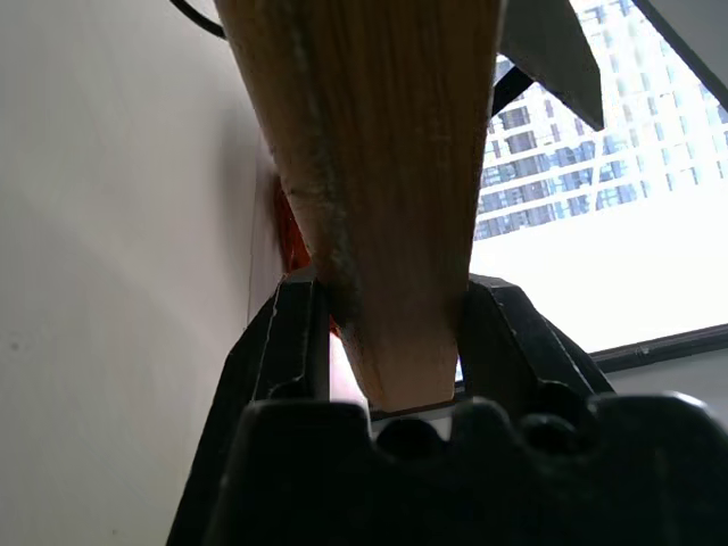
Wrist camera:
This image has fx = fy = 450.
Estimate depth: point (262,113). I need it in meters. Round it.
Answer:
approx. 0.07 m
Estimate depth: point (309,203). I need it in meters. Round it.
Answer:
approx. 0.07 m
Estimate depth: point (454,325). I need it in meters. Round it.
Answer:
approx. 0.10 m
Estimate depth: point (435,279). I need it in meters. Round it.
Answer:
approx. 0.08 m
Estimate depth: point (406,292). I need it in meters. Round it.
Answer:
approx. 0.08 m
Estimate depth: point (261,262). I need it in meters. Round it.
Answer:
approx. 0.37 m
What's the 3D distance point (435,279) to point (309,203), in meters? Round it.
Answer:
approx. 0.03 m
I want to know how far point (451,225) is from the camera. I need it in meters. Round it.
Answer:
approx. 0.07 m
